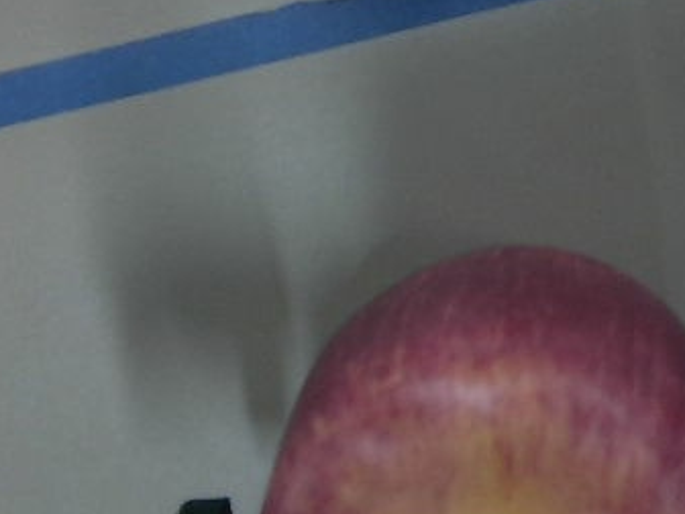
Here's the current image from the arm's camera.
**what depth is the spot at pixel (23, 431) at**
About 19.5 centimetres.

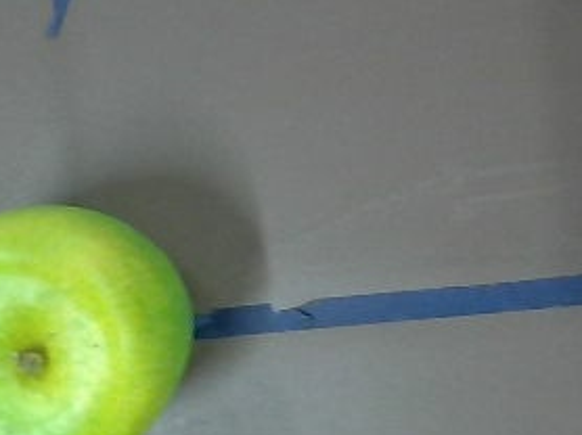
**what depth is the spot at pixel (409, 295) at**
About 31.5 centimetres.

